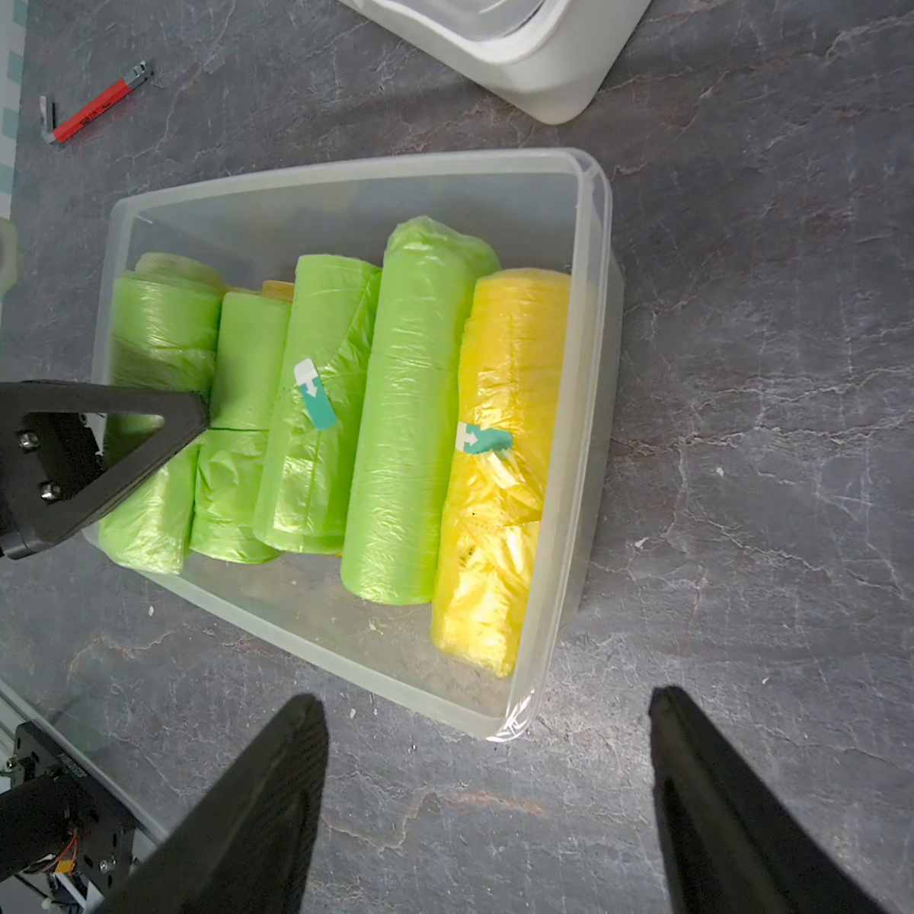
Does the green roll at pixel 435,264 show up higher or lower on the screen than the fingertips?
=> higher
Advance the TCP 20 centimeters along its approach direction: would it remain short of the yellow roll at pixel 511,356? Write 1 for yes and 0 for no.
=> 0
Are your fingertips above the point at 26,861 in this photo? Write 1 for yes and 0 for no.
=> 1
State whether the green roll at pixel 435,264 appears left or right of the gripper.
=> left
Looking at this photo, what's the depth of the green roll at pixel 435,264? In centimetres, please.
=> 19.7 centimeters
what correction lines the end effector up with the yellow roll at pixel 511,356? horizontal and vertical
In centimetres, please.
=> 0.9 centimeters right / 3.2 centimeters up
